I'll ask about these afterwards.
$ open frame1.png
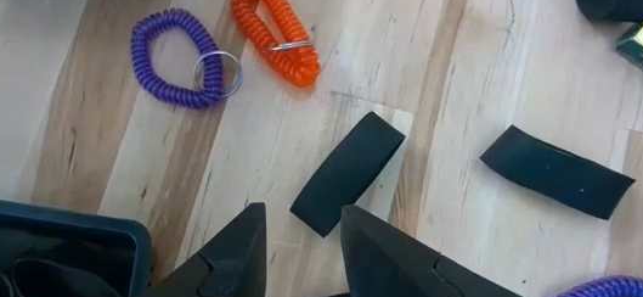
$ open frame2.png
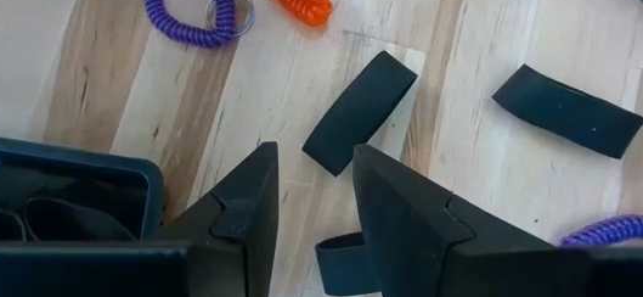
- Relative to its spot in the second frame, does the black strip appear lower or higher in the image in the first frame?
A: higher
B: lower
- B
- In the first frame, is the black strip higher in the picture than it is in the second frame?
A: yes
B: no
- B
